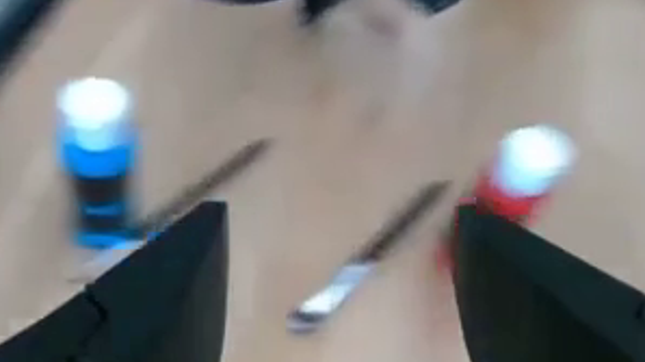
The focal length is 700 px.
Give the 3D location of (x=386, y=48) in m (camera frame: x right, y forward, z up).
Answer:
(0.046, 0.507, 0.096)

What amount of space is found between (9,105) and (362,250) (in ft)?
0.75

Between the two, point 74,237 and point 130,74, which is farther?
point 130,74

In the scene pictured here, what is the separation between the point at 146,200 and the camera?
1.291 ft

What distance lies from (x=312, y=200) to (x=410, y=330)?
9.2 centimetres

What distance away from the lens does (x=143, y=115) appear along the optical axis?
16.89 inches

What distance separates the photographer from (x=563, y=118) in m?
0.50

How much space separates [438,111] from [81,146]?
25.5 cm

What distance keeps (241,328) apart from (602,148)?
0.921 ft

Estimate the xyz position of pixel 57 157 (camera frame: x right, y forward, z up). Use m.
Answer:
(-0.154, 0.399, 0.014)

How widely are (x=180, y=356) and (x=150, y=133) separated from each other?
36.1 cm

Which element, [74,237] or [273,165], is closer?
[74,237]

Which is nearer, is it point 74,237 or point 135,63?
point 74,237

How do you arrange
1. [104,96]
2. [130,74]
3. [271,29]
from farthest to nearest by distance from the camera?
[271,29]
[130,74]
[104,96]

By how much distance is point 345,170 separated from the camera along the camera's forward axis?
434 mm

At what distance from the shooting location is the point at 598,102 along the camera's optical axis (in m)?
0.52

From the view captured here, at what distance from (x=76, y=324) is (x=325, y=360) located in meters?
0.30

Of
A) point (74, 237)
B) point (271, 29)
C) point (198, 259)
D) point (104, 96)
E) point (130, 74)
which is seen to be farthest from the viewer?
point (271, 29)

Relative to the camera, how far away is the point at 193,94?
0.45 meters

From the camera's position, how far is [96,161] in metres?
0.31

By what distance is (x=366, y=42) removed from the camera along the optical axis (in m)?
0.51

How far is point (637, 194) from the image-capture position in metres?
0.47

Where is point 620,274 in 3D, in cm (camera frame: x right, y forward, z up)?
(17.4, 42.9, -5.3)
